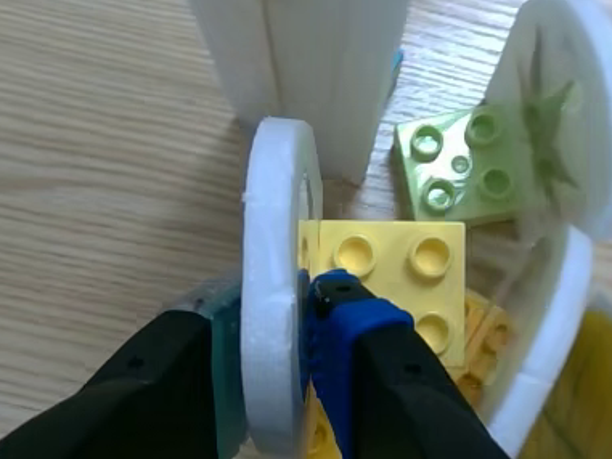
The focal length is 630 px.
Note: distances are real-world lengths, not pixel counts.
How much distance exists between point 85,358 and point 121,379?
123 millimetres

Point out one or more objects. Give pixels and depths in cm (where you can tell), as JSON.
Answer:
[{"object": "tall white card", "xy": [312, 10], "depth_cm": 12.1}, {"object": "light green brick", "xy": [463, 167], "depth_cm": 18.4}, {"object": "round card", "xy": [583, 90]}, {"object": "yellow brick", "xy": [421, 272], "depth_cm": 15.0}]

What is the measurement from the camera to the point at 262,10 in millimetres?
127

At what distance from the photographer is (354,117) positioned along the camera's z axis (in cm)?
16.3

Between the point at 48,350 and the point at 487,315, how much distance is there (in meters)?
0.135

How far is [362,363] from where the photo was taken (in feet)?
0.322

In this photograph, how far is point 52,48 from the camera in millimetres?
218

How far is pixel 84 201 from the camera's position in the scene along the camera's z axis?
209 millimetres

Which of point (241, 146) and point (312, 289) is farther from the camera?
point (241, 146)

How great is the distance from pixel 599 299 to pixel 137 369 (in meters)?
0.150

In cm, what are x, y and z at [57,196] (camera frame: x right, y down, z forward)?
(-8.0, -1.0, 20.9)

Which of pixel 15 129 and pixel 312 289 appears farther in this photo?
pixel 15 129

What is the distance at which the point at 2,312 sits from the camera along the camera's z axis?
0.203 meters

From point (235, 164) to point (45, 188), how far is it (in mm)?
61

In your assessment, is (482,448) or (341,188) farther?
(341,188)

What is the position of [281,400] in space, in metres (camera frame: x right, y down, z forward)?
(-0.004, 0.026, 0.096)

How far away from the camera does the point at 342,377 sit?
0.338 feet

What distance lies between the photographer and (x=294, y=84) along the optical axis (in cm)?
15.4
